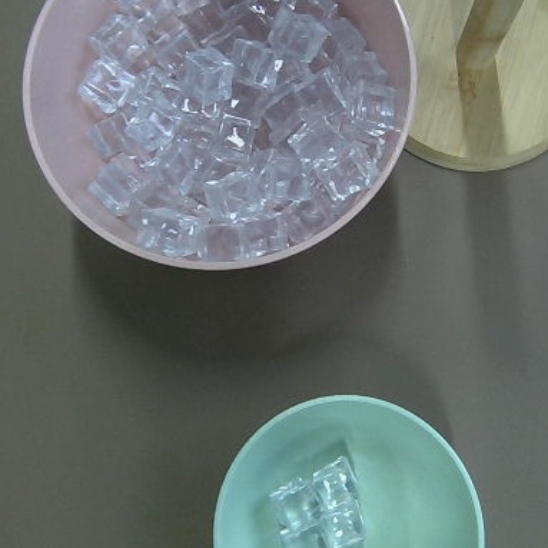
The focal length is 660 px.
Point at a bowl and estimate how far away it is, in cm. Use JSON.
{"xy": [418, 497], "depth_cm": 38.6}
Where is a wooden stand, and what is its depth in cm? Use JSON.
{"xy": [501, 37], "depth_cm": 38.7}
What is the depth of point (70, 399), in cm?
40.4
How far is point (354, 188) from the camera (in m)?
0.341
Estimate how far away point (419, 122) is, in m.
0.421
